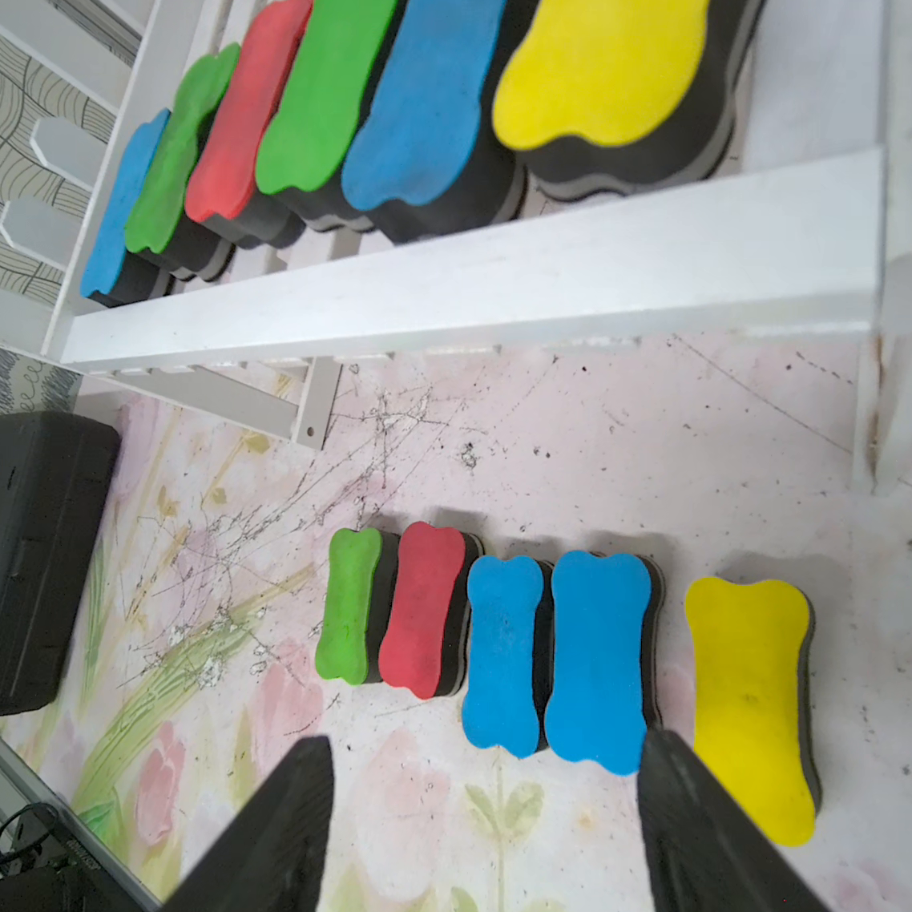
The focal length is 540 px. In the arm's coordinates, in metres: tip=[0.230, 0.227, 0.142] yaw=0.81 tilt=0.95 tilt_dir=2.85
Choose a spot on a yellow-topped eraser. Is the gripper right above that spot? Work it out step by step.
Yellow-topped eraser: at (752, 623)
Spot straight below the gripper: (673, 714)
Offset right in the picture ≈ 0.033 m
Offset up in the picture ≈ 0.027 m
Picture right, in the arm's axes = (cos(yaw), sin(yaw)) = (cos(0.81), sin(0.81)) = (0.689, 0.724)
Picture up, in the arm's axes = (-sin(yaw), cos(yaw)) = (-0.724, 0.689)
Move = offset right × picture right + offset up × picture up = 0.033 × (0.689, 0.724) + 0.027 × (-0.724, 0.689) = (0.003, 0.042) m
Goal = tip + move = (0.230, 0.227) + (0.003, 0.042) = (0.233, 0.269) m
Distance to move = √(0.003² + 0.042²) = 0.042 m
Lined up (within 0.02 m)? 0.042 ≥ 0.02, so no
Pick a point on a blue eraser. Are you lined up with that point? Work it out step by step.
Blue eraser: at (506, 583)
Spot straight below the gripper: (673, 714)
Offset right in the picture ≈ -0.059 m
Offset up in the picture ≈ 0.046 m
Picture right, in the arm's axes = (cos(yaw), sin(yaw)) = (cos(0.81), sin(0.81)) = (0.689, 0.724)
Picture up, in the arm's axes = (-sin(yaw), cos(yaw)) = (-0.724, 0.689)
Move = offset right × picture right + offset up × picture up = -0.059 × (0.689, 0.724) + 0.046 × (-0.724, 0.689) = (-0.074, -0.011) m
Goal = tip + move = (0.230, 0.227) + (-0.074, -0.011) = (0.156, 0.216) m
Distance to move = √((-0.074)² + (-0.011)²) = 0.075 m
Lined up (within 0.02 m)? 0.075 ≥ 0.02, so no
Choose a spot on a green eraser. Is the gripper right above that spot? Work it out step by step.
Green eraser: at (361, 554)
Spot straight below the gripper: (673, 714)
Offset right in the picture ≈ -0.143 m
Offset up in the picture ≈ 0.064 m
Picture right, in the arm's axes = (cos(yaw), sin(yaw)) = (cos(0.81), sin(0.81)) = (0.689, 0.724)
Picture up, in the arm's axes = (-sin(yaw), cos(yaw)) = (-0.724, 0.689)
Move = offset right × picture right + offset up × picture up = -0.143 × (0.689, 0.724) + 0.064 × (-0.724, 0.689) = (-0.145, -0.059) m
Goal = tip + move = (0.230, 0.227) + (-0.145, -0.059) = (0.085, 0.168) m
Distance to move = √((-0.145)² + (-0.059)²) = 0.157 m
Lined up (within 0.02 m)? 0.157 ≥ 0.02, so no
